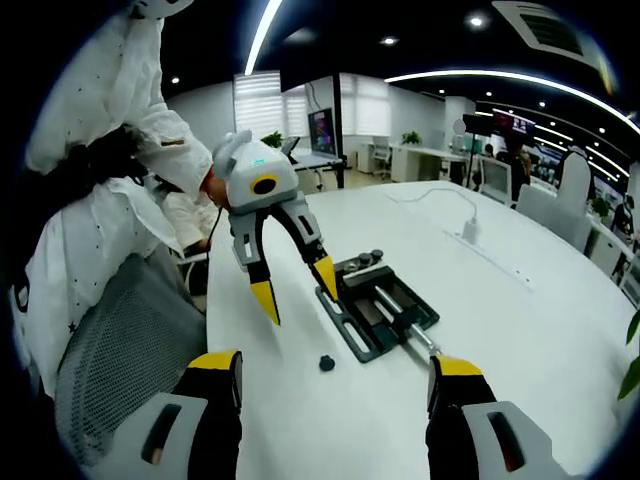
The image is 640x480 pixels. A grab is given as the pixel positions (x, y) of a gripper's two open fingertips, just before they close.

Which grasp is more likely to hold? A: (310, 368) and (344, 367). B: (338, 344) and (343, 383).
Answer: A

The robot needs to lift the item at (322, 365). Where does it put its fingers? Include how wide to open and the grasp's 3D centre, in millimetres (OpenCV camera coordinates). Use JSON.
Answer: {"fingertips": [[310, 365], [343, 362]], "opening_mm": 39, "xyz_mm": [-3, 127, 226]}

